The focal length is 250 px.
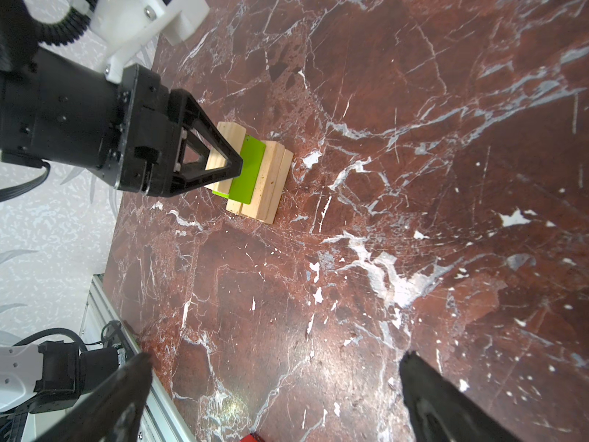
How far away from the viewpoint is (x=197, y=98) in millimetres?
420

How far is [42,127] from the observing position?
0.120 m

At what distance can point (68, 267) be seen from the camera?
59.9 cm

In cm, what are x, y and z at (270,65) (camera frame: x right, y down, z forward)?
(-3.2, -18.4, 31.4)

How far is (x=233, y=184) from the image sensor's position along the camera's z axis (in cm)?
23.4

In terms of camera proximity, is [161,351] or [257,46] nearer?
[257,46]

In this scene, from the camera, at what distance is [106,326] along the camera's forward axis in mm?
489

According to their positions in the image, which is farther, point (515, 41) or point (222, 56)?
point (222, 56)

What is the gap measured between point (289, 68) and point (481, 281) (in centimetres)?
26.8

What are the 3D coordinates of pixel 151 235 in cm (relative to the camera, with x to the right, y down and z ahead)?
(-27.4, 2.5, 45.3)

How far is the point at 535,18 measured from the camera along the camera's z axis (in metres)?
0.168

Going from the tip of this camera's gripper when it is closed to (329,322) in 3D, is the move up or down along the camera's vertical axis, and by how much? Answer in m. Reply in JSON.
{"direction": "down", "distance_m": 0.030}

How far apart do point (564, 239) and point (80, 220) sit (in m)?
0.836

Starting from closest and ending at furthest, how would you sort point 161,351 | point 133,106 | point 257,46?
point 133,106 < point 257,46 < point 161,351

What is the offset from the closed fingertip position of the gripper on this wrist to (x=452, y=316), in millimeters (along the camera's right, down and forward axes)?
(110, 6, 75)

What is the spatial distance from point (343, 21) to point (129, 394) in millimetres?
316

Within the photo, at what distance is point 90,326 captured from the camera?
1.961 ft

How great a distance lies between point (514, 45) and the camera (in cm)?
17.2

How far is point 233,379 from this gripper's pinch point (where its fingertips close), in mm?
221

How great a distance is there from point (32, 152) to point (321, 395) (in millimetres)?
254

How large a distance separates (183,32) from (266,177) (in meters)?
0.125

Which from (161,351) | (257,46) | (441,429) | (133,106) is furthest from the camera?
(161,351)

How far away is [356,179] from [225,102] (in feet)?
0.814

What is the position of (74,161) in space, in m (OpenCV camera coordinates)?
(-0.132, -0.034, 0.138)

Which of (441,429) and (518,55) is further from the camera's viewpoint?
(518,55)

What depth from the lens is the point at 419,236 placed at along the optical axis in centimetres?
18.7

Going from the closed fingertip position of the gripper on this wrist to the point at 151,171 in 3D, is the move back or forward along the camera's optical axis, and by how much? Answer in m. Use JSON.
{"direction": "forward", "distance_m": 0.057}
